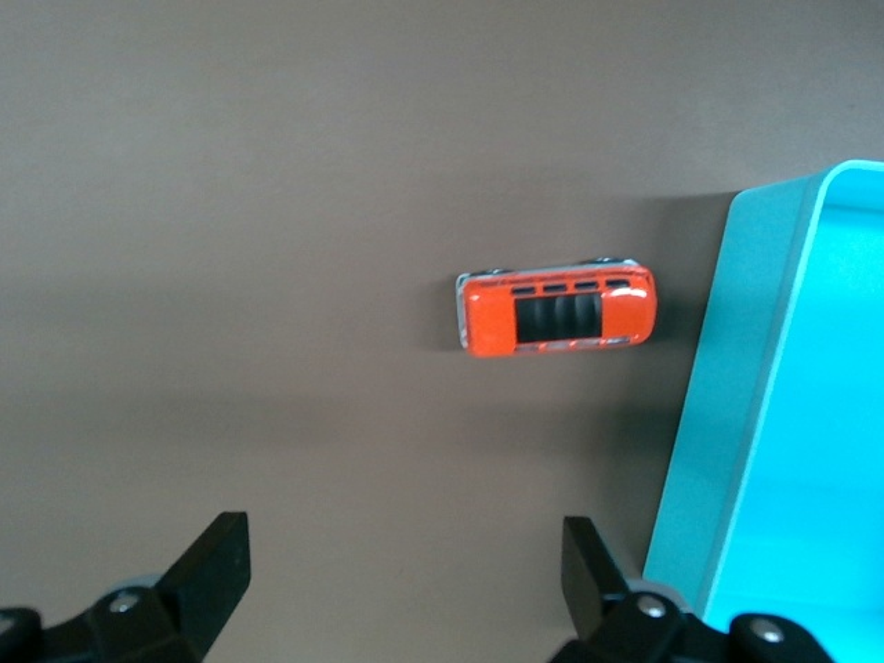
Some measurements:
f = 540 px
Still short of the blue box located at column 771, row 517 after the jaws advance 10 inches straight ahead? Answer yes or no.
No

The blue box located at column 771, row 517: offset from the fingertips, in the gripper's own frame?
25.6 centimetres to the right / 10.4 centimetres down / 21.8 centimetres forward.

